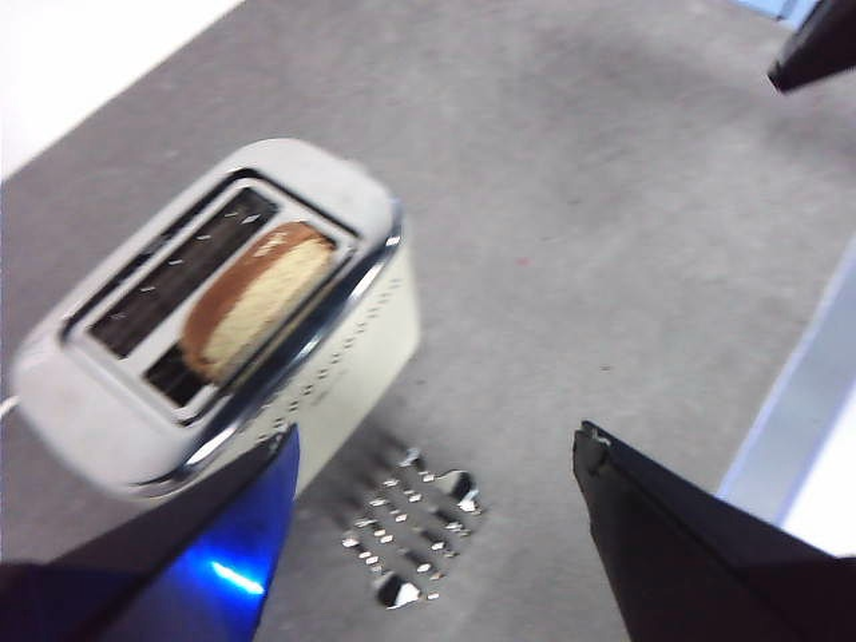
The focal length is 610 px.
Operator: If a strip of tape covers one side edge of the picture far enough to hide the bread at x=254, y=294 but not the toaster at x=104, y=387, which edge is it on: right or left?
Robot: right
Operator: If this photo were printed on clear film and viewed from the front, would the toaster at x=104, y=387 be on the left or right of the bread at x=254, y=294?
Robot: left
